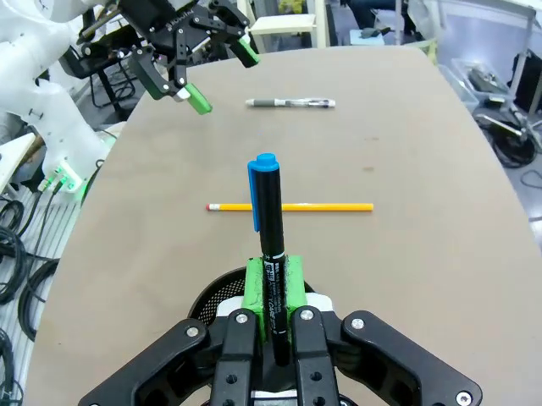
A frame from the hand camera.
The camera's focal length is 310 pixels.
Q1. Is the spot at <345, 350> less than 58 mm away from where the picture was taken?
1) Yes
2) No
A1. 2

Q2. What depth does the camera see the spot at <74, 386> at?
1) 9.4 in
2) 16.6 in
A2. 1

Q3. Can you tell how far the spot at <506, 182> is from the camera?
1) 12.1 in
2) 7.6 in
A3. 1

